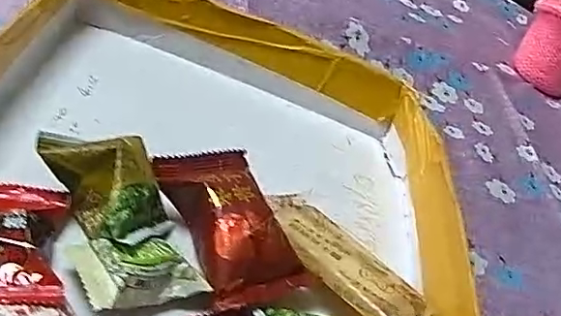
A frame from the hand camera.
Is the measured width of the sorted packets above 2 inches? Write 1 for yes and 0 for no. 0
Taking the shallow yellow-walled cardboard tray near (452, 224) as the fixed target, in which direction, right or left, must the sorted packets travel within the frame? right
